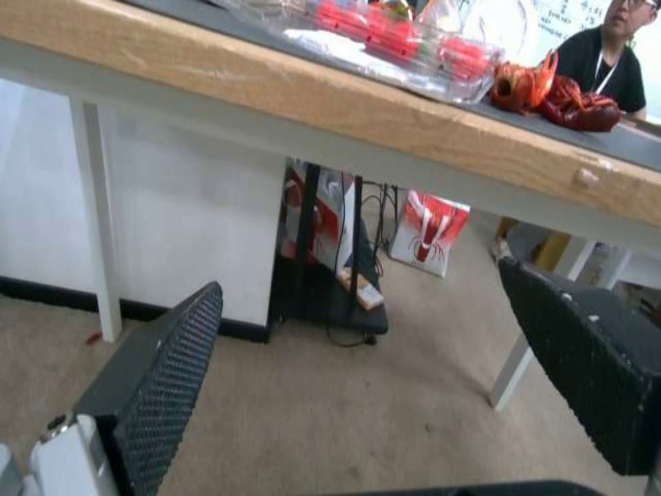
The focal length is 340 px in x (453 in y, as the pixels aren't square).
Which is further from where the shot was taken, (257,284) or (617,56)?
(617,56)

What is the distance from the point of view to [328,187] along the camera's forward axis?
3.633 ft

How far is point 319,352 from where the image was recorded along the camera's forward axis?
1112 millimetres

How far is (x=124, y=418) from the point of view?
0.228 feet

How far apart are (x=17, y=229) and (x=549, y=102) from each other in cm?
118.6

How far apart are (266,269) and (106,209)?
1.369 ft

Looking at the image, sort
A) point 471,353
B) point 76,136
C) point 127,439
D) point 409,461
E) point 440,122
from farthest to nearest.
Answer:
point 471,353 → point 409,461 → point 76,136 → point 440,122 → point 127,439

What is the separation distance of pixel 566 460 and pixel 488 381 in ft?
0.91

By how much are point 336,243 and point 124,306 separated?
675 mm

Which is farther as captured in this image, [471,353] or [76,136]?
[471,353]

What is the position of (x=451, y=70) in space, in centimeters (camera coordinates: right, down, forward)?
(9.3, -10.9, 26.3)

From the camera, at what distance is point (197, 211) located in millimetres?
899

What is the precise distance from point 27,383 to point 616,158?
1.13 metres

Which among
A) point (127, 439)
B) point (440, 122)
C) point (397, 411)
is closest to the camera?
point (127, 439)

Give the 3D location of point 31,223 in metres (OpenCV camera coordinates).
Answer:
(-0.801, -0.062, 0.874)

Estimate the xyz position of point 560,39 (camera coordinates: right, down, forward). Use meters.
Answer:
(1.703, -1.209, 2.491)

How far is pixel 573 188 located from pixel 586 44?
6.605ft

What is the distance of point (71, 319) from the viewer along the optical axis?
0.95m

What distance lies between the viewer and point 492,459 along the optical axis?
98.3 cm

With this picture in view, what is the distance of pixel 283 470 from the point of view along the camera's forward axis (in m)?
0.81

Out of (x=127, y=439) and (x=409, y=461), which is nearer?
(x=127, y=439)

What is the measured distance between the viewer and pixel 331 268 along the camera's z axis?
1268 mm

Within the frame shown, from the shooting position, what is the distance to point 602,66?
1.65 metres
